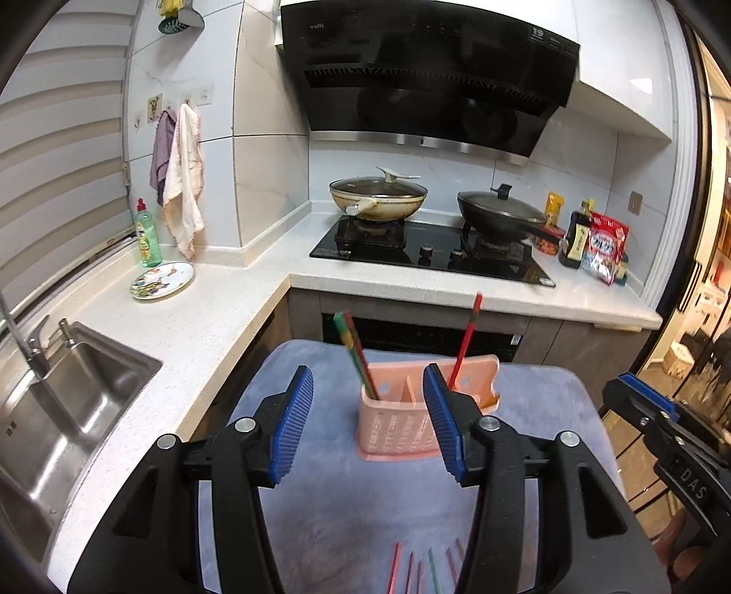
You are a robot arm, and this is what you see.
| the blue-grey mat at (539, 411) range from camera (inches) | 17.1 |
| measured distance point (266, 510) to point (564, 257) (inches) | 46.7 |
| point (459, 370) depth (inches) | 14.1 |
